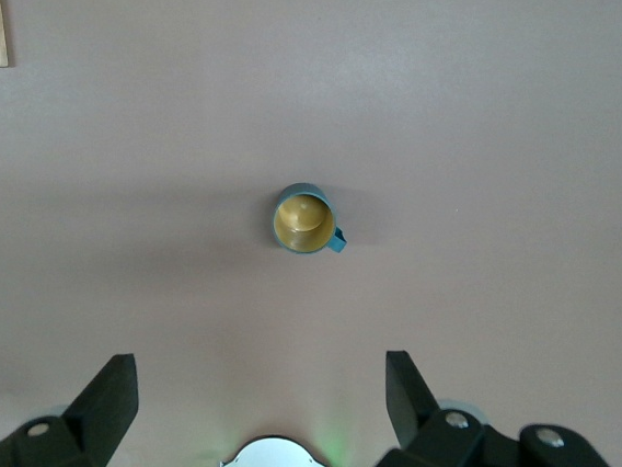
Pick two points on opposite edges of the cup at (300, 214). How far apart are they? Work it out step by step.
True size ≈ 9.7 cm
Edges: (290, 187), (315, 251)
Size in pixels = √((315 − 290)² + (251 − 187)²) = 69 px
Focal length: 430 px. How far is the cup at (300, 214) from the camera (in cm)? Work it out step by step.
Depth = focal length × true size ÷ size in pixels = 430 × 9.7 ÷ 69 = 60.4 cm
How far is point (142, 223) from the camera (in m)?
0.639
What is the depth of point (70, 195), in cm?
63.3
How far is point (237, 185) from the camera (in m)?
0.624
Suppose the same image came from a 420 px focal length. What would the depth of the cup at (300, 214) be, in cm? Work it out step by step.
Depth = focal length × true size ÷ size in pixels = 420 × 9.7 ÷ 69 = 59.0 cm
